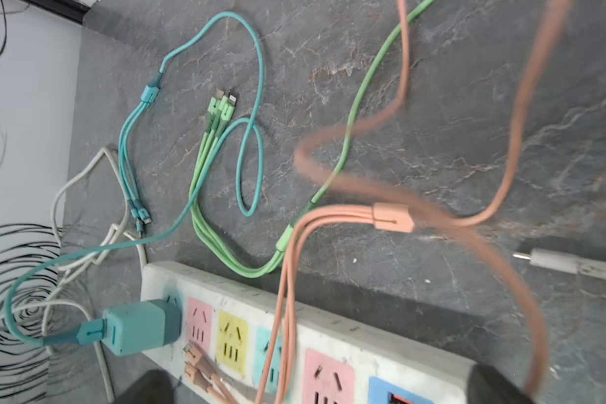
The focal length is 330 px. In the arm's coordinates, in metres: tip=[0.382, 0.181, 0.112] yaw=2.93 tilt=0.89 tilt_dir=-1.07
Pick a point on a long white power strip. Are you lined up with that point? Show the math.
Long white power strip: pixel (373, 384)
Spot straight below the gripper: (437, 322)
Gap right in the image ≈ -0.022 m
Gap up in the image ≈ -0.025 m
Image right, in the arm's axes = (cos(yaw), sin(yaw)) = (cos(2.93), sin(2.93)) = (-0.978, 0.210)
Image up, in the arm's axes = (-sin(yaw), cos(yaw)) = (-0.210, -0.978)
Move = gap right × image right + gap up × image up = -0.022 × (-0.978, 0.210) + (-0.025) × (-0.210, -0.978) = (0.027, 0.020) m
New position = tip + move = (0.382, 0.181) + (0.027, 0.020) = (0.409, 0.201) m
Length of the move = √(0.027² + 0.020²) = 0.034 m
Lined up (within 0.02 m)? 0.034 ≥ 0.02, so no
